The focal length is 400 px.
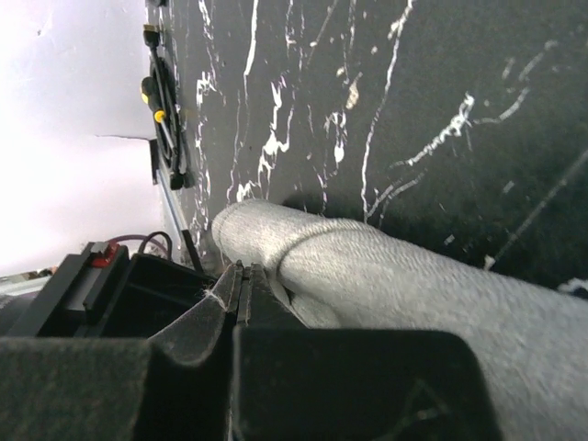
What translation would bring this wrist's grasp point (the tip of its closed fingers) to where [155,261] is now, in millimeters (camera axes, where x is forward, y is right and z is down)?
(49, -51, 2)

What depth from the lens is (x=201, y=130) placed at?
0.34 metres

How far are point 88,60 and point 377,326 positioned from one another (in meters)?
0.54

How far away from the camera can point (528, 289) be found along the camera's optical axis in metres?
0.08

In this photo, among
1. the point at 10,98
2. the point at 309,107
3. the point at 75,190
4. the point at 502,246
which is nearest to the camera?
the point at 502,246

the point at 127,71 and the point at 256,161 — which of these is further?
the point at 127,71

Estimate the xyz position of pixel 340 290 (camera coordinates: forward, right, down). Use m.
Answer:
(0.111, 0.012, 0.019)

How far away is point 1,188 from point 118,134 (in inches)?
7.49

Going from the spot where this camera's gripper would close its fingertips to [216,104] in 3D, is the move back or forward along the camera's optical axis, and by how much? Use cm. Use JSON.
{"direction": "forward", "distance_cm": 13.6}

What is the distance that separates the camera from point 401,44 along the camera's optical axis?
0.368ft

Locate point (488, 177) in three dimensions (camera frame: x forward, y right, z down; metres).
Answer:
(0.096, 0.045, -0.010)

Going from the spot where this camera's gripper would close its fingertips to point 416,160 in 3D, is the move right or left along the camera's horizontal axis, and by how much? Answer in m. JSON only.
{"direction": "right", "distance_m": 0.054}

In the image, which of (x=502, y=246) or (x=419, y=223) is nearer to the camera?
(x=502, y=246)

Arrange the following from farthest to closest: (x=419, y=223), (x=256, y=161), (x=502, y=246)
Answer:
(x=256, y=161), (x=419, y=223), (x=502, y=246)

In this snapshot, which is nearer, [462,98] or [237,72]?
[462,98]

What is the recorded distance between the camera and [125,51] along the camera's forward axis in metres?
0.51

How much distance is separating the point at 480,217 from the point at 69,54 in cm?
54.4

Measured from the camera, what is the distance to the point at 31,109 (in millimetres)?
503

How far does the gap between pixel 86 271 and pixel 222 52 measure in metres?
0.16

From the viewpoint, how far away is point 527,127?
0.09m

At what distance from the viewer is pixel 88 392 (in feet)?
0.10

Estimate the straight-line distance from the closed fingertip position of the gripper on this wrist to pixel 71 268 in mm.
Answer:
80

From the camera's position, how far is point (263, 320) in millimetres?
88

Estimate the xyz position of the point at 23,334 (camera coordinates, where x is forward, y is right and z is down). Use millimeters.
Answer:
(129, -93, 39)

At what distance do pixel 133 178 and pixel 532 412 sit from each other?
669mm

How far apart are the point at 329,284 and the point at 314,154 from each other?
2.79 inches

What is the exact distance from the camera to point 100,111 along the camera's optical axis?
548 millimetres
